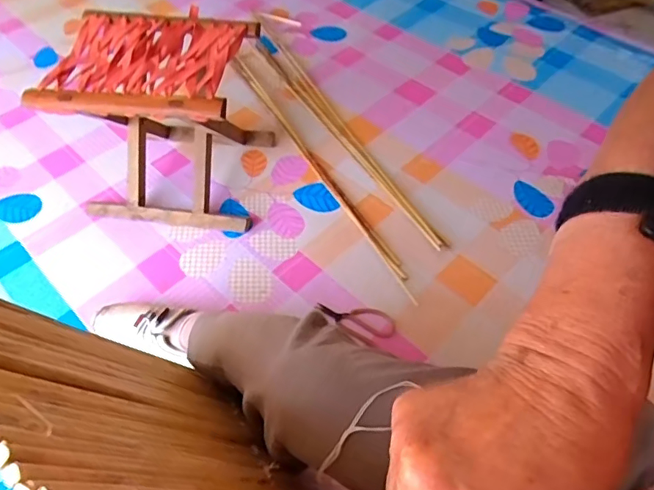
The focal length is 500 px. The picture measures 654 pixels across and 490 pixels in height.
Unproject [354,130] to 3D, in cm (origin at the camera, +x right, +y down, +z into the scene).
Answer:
(5.2, -22.0, 96.9)

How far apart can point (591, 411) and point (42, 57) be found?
129.5cm

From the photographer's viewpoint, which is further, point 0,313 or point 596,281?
point 0,313

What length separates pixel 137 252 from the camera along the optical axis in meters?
0.822

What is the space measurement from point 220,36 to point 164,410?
1.871 feet

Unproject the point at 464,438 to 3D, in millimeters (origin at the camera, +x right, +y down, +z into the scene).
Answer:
(49, 69, 179)

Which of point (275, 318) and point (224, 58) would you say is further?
point (224, 58)

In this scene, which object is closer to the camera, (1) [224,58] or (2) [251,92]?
(1) [224,58]

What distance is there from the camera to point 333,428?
0.327 m

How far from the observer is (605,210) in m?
0.221

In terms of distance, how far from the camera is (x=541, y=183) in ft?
2.852

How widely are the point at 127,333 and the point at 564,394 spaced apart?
0.609m

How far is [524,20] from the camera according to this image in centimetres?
109.5

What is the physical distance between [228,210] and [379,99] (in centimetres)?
40.8

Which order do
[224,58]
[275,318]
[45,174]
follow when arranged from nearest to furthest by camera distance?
[275,318], [224,58], [45,174]

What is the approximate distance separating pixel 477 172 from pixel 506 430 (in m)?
0.790

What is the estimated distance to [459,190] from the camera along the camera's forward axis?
0.884 meters

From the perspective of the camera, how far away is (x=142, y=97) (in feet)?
2.181

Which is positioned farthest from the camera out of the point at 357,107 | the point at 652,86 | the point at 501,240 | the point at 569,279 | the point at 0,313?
the point at 357,107

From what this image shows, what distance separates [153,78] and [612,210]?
637mm

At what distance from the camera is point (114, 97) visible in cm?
66.8

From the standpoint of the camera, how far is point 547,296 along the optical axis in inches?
8.52

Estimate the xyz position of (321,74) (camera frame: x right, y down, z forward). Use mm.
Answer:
(-13, -366, 1077)
